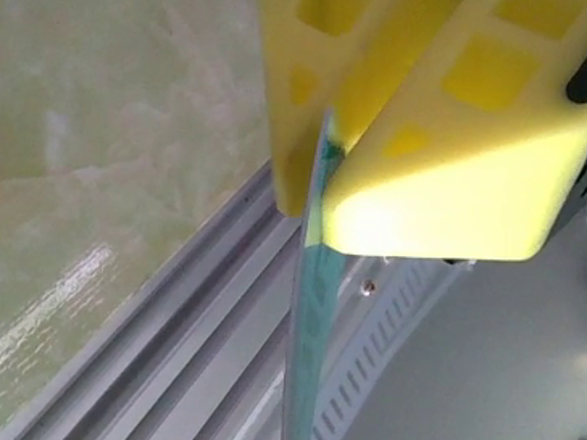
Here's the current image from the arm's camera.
(1) Which is farther from the spot the photo was taken from, the metal rail near (84, 427) or the point at (371, 360)?
Solution: Farther: the point at (371, 360)
(2) Can you tell me whether the point at (431, 269) or the point at (245, 431) is closer to the camera?
Solution: That's the point at (245, 431).
(3) Please verify whether the lens is less than 4.5 in from the point at (29, 239).
Solution: No.
(4) Can you tell me whether the point at (255, 190) or the point at (129, 134) is closer to the camera?
Solution: That's the point at (129, 134).
(5) How far off is the point at (29, 239) from the metal rail near (84, 427) (inches)?
Solution: About 3.2 in.
(6) Along the viewing direction, how far away is the point at (5, 192) (inches)?
Solution: Depth: 9.3 in.
(7) Distance of the point at (5, 192) relative to the point at (245, 431) (inches)?
Solution: roughly 6.6 in
